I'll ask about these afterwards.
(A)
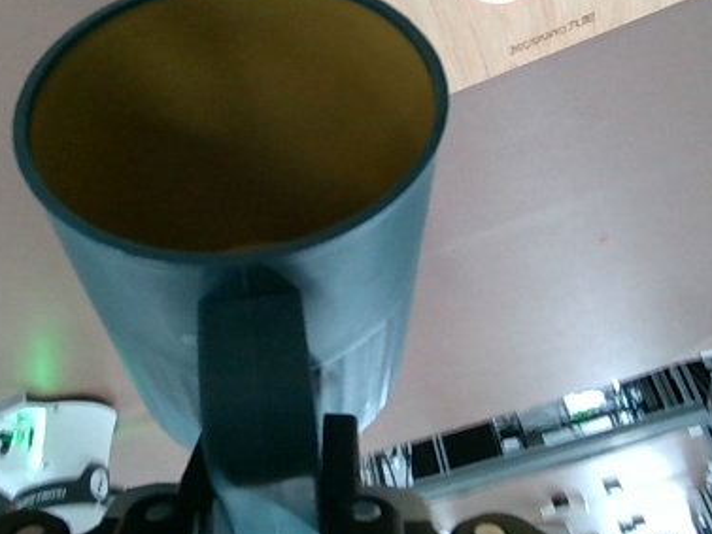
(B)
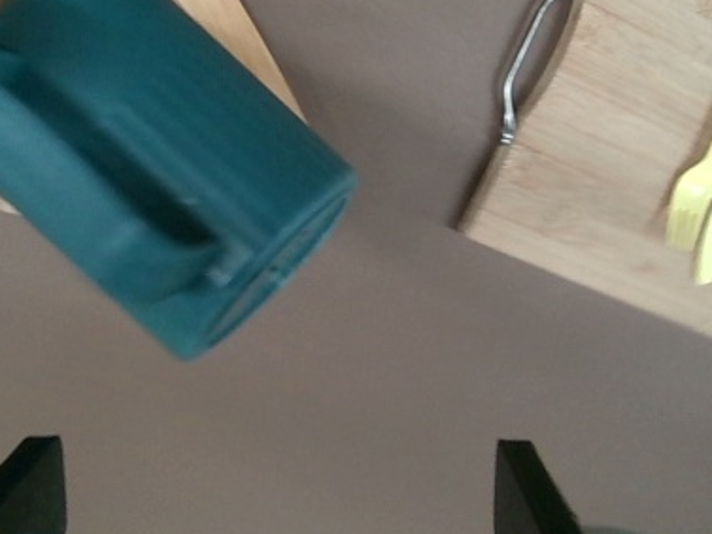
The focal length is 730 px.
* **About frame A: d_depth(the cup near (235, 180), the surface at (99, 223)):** 3cm.
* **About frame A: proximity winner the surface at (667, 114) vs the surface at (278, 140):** The surface at (278, 140).
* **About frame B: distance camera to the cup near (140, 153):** 18cm.
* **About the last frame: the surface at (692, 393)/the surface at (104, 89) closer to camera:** The surface at (104, 89).
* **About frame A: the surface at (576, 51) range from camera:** 62cm.
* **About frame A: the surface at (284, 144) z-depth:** 19cm.
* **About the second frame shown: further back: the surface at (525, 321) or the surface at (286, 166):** The surface at (525, 321).
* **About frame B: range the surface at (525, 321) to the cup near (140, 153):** 37cm.
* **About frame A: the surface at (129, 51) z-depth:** 16cm.
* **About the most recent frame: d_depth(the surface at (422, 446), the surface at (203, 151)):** 34cm.
